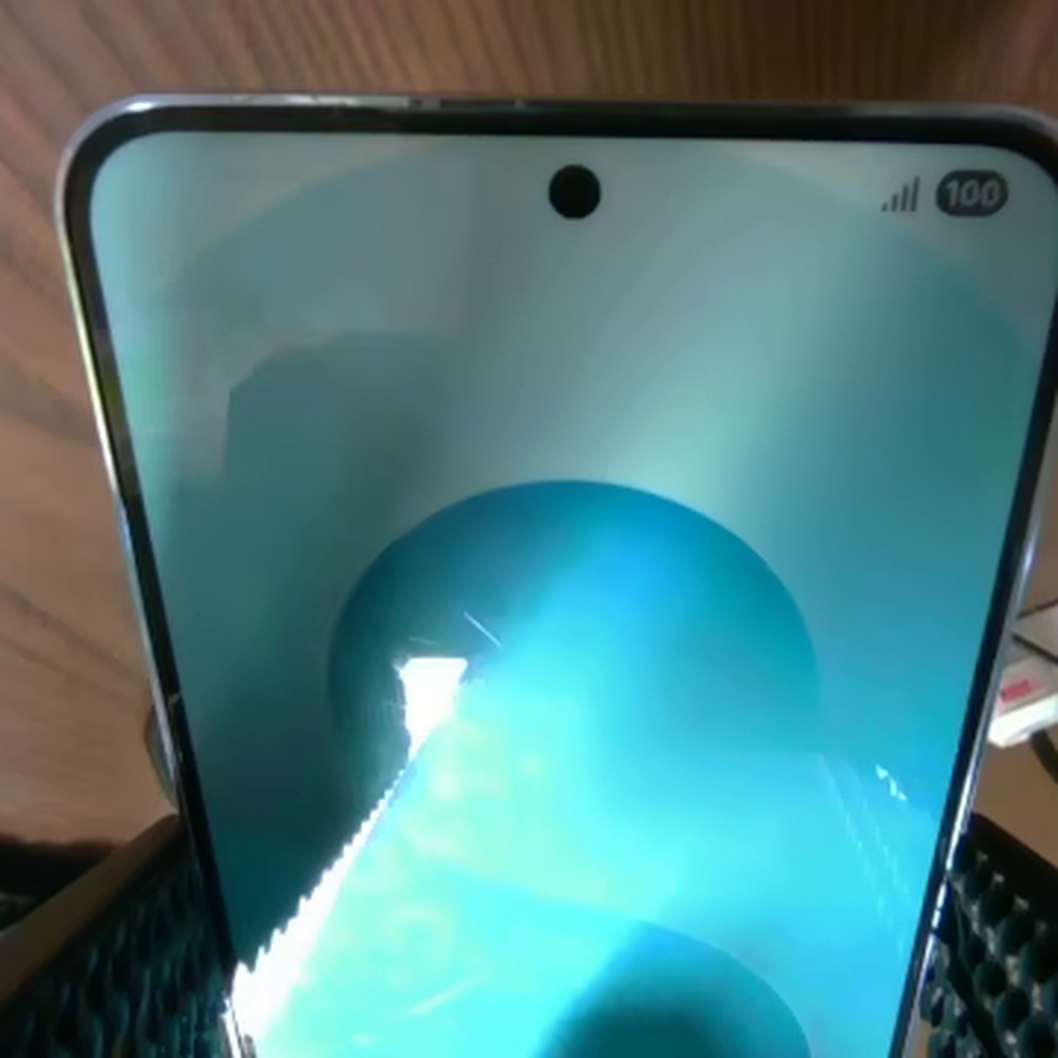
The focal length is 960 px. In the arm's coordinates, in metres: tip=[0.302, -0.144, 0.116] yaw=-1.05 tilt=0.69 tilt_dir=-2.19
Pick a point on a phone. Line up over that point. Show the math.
Phone: at (568, 589)
Where the gripper would land: (580, 867)
Error right in the image ≈ 0.004 m
Error up in the image ≈ 0.031 m
Image right, in the arm's axes = (cos(yaw), sin(yaw)) = (cos(-1.05), sin(-1.05)) = (0.498, -0.867)
Image up, in the arm's axes = (-sin(yaw), cos(yaw)) = (0.867, 0.498)
Move = error right * image right + error up * image up = 0.004 * (0.498, -0.867) + 0.031 * (0.867, 0.498) = (0.029, 0.012) m
Goal = tip + move = (0.302, -0.144) + (0.029, 0.012) = (0.331, -0.132) m
Length of the move = sqrt(0.029^2 + 0.012^2) = 0.031 m
Lined up already (within 0.02 m)? 0.031 >= 0.02, so no
